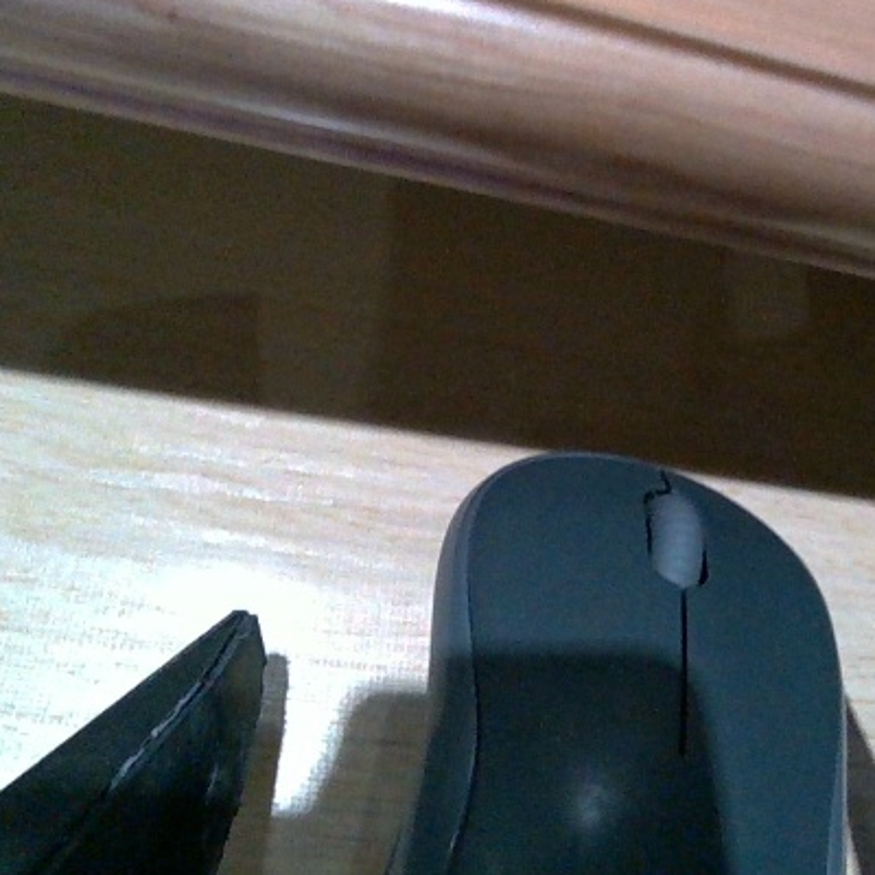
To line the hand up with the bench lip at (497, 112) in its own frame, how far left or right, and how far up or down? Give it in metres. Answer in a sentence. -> It's 0.012 m left and 0.056 m up in the gripper's frame.
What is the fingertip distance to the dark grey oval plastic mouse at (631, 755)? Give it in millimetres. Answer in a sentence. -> The distance from the fingertips to the dark grey oval plastic mouse at (631, 755) is 12 mm.
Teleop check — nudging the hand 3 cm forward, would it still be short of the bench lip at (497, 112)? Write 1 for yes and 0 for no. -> 0
